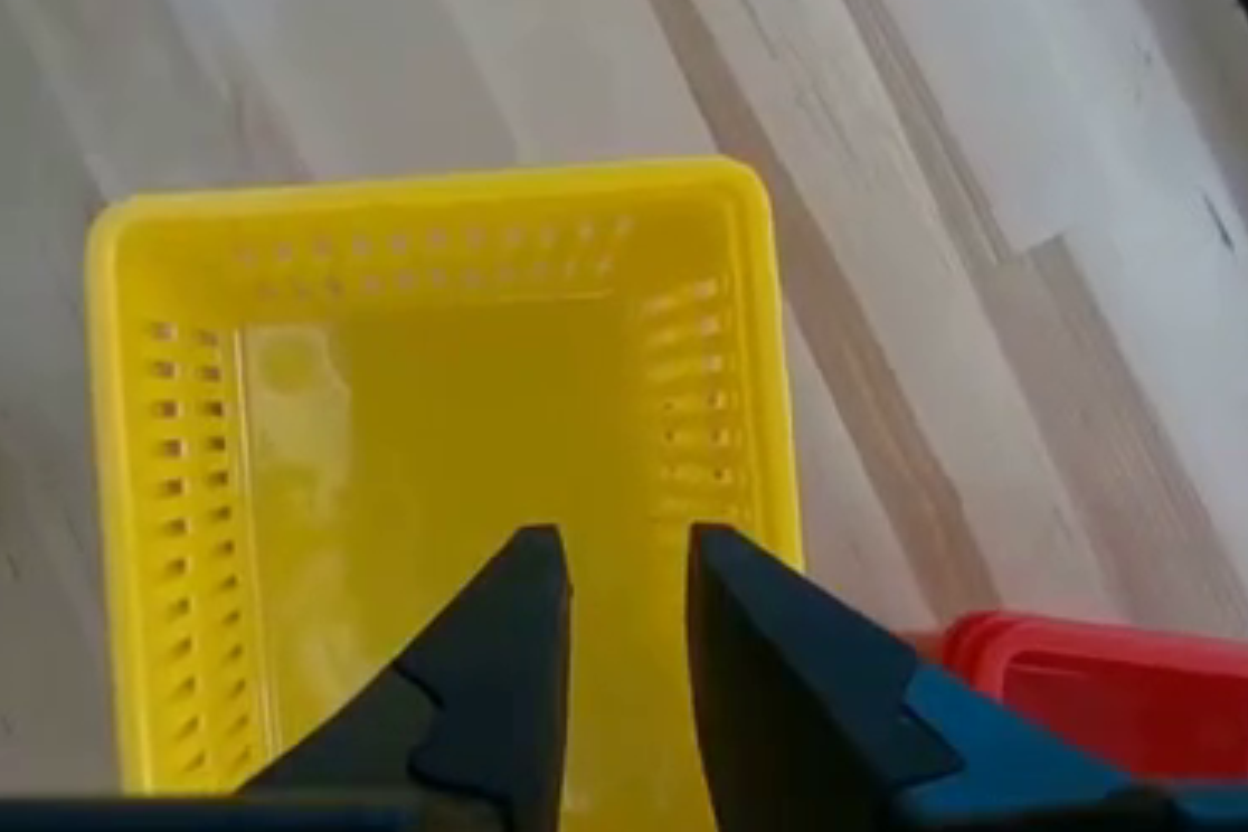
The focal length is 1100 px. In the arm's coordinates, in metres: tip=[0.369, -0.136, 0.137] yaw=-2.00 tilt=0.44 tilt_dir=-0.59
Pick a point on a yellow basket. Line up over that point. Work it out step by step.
Yellow basket: pixel (444, 417)
Spot straight below the gripper: (532, 514)
Error right in the image ≈ -0.020 m
Error up in the image ≈ 0.022 m
Image right, in the arm's axes = (cos(yaw), sin(yaw)) = (cos(-2.00), sin(-2.00)) = (-0.416, -0.909)
Image up, in the arm's axes = (-sin(yaw), cos(yaw)) = (0.909, -0.416)
Move = error right × image right + error up × image up = -0.020 × (-0.416, -0.909) + 0.022 × (0.909, -0.416) = (0.028, 0.009) m
Goal = tip + move = (0.369, -0.136) + (0.028, 0.009) = (0.397, -0.127) m
Length of the move = √(0.028² + 0.009²) = 0.029 m
Lined up before moving (within 0.02 m)? 0.029 ≥ 0.02, so no
